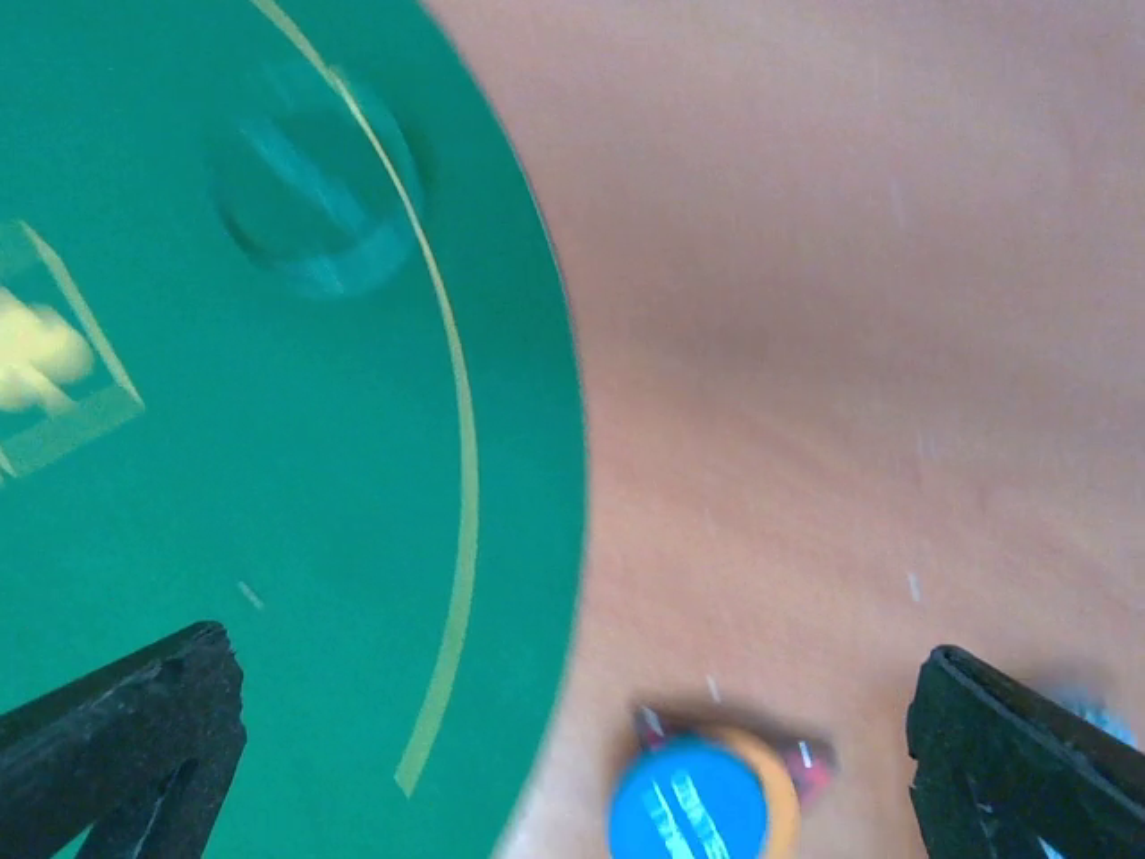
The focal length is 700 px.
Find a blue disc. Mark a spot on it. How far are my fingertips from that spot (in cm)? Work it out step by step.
Where the fingertips would meet: at (582, 664), depth ≈ 9.6 cm
Blue disc: at (689, 800), depth ≈ 20.7 cm
Forward = object depth - fingertip depth = 20.7 - 9.6 = 11.1 cm
Right of the fingertips ≈ 3.4 cm
Down from the fingertips ≈ 7.9 cm
Distance = √(forward² + right² + down²) = √(11.1² + 3.4² + 7.9²) = 14.0 cm
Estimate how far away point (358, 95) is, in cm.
21.1
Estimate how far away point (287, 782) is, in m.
0.207
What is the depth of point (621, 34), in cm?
22.3
